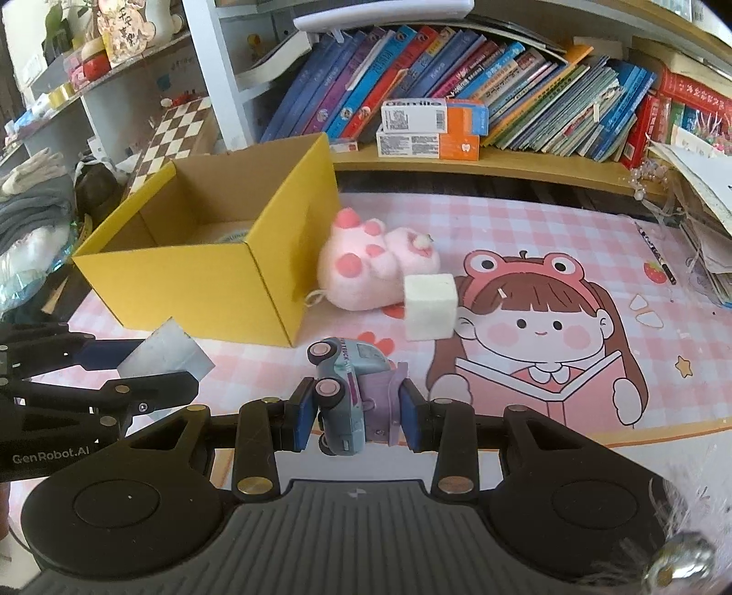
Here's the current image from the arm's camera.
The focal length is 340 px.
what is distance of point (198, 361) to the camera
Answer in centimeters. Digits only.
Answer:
17.4
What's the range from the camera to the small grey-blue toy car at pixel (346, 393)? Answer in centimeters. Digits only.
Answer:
13.2
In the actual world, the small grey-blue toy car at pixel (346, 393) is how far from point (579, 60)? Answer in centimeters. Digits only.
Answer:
51.1
